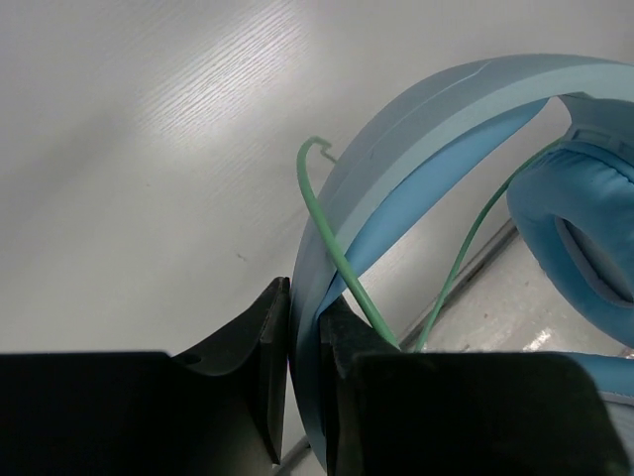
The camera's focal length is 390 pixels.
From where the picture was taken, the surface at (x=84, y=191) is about 343 mm away.
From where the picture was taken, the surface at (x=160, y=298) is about 365 mm away.
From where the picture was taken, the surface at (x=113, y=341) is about 355 mm away.
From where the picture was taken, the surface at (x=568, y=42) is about 482 mm away.
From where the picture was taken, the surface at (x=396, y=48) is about 419 mm away.
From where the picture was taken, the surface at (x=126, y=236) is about 354 mm away.
